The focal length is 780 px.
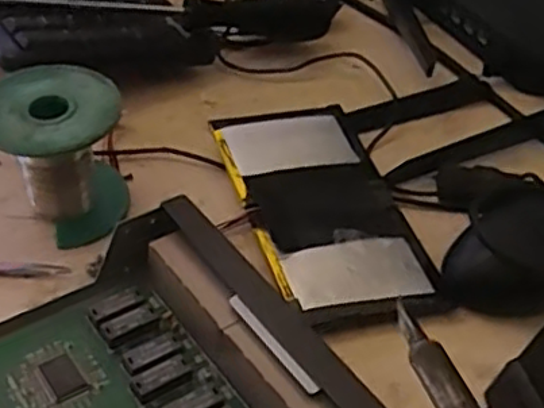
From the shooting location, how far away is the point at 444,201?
1.476ft

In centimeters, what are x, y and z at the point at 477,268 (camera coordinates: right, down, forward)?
(10.1, 3.2, 39.4)

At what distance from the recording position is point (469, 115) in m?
0.513

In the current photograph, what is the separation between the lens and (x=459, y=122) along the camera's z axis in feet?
1.669

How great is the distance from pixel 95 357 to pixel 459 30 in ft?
1.222

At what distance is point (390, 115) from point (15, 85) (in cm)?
23.3

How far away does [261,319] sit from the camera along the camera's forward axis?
0.326 m

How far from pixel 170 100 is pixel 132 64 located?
0.107 feet

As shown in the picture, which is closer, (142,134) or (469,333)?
(469,333)

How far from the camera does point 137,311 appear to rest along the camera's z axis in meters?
0.342

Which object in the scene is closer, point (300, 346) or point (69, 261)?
point (300, 346)

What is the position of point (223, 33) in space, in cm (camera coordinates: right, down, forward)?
(-3.3, -11.6, 52.7)

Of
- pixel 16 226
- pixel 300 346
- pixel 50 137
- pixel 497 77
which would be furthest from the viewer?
pixel 497 77

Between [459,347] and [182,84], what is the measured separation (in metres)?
0.236

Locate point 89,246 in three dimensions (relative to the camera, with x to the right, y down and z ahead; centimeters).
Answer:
(-9.2, 2.1, 38.6)

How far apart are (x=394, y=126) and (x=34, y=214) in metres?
0.228

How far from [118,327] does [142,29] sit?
21.9 cm

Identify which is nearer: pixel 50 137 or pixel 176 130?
pixel 50 137

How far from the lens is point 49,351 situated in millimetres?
328

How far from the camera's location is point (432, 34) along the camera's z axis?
22.86 inches

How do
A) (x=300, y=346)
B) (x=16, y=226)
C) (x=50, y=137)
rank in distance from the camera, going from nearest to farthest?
(x=300, y=346), (x=50, y=137), (x=16, y=226)

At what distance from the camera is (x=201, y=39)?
504 millimetres

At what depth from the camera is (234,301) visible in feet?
1.076
